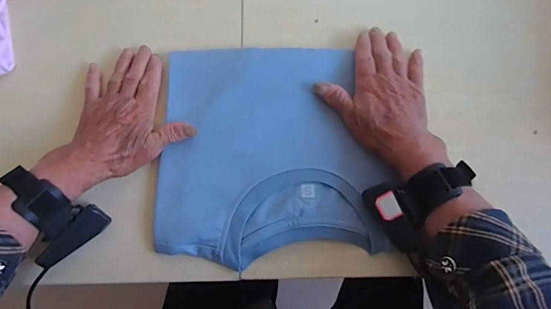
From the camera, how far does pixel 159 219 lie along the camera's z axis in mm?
386

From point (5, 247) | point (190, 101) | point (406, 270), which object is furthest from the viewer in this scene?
point (190, 101)

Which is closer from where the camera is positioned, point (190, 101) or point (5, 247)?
point (5, 247)

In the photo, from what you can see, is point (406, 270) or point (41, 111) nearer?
point (406, 270)

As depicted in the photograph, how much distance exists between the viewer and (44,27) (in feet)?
1.593

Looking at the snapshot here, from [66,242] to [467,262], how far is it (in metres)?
0.366

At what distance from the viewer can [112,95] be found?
41.9cm

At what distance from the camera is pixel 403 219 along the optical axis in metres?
0.367

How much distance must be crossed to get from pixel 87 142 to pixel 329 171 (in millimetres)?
250

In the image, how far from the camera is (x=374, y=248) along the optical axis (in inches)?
15.04

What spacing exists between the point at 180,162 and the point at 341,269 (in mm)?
204

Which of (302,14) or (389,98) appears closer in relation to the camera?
(389,98)

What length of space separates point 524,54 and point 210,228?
0.443 m

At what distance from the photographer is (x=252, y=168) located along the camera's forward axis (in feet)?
1.324

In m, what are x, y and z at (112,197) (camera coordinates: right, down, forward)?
(-0.175, 0.046, 0.400)

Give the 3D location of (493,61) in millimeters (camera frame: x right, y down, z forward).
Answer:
(270, -115, 463)

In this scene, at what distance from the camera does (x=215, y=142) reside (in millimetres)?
411

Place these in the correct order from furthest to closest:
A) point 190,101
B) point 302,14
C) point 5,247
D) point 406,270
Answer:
point 302,14 → point 190,101 → point 406,270 → point 5,247

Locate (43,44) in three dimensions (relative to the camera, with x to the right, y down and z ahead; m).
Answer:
(-0.302, -0.143, 0.487)

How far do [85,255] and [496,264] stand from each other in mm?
374

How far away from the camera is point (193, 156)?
1.328ft

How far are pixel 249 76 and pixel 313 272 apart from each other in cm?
22.9

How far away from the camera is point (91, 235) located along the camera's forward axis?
0.379 meters
